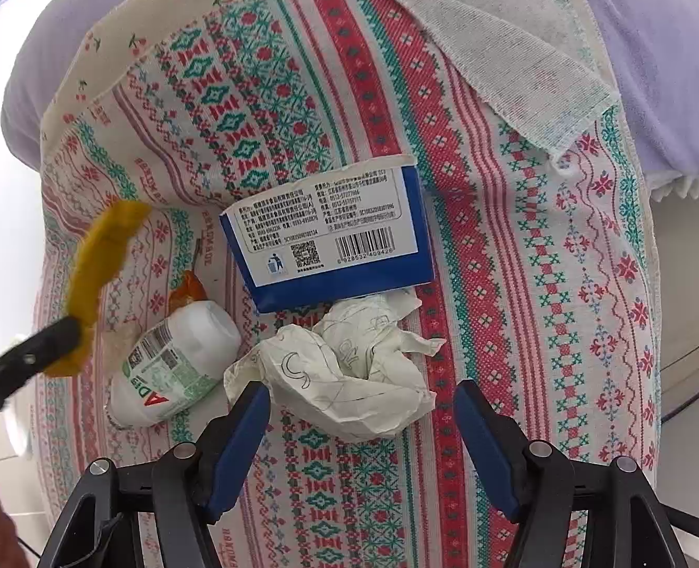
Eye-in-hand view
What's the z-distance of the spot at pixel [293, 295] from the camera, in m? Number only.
0.154
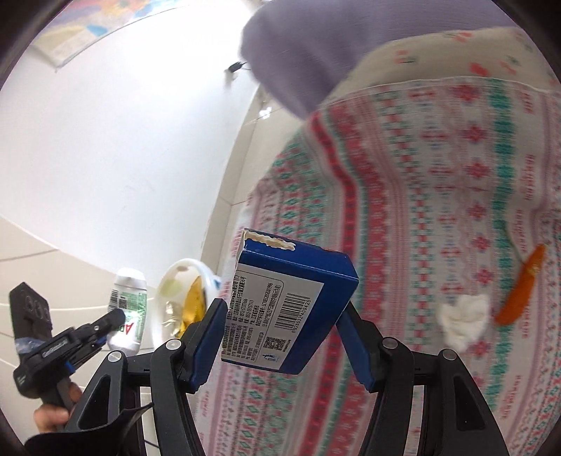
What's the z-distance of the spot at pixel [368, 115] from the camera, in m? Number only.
0.119
